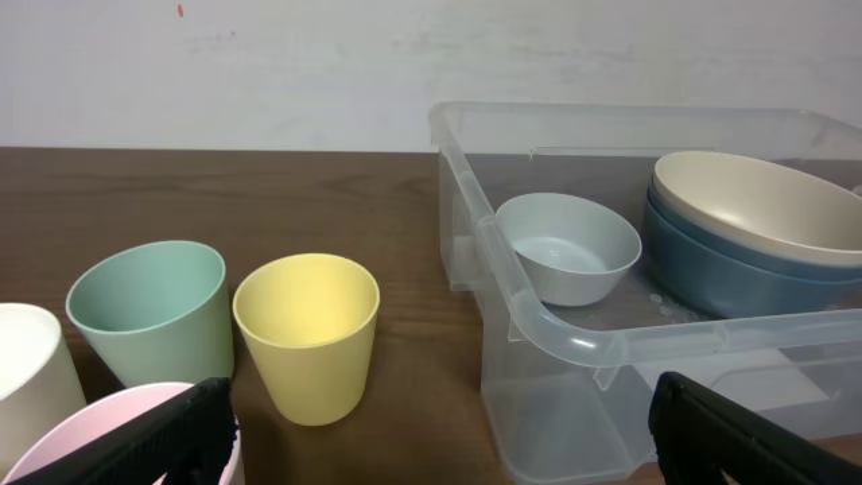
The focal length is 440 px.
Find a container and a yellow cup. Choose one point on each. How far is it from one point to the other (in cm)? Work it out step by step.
Container: at (575, 361), depth ~ 15.2 cm
Yellow cup: at (306, 301), depth ~ 27.4 cm
Difference in the image plane ~ 12.9 cm
Depth difference = 27.4 - 15.2 = 12.2 cm
Distance = sqrt(difference in the image plane**2 + depth difference**2) = sqrt(12.9**2 + 12.2**2) = 17.8 cm
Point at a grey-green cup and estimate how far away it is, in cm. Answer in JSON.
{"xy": [148, 305], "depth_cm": 27.1}
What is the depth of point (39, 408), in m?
0.19
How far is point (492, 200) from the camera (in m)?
0.41
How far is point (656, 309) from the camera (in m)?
0.36
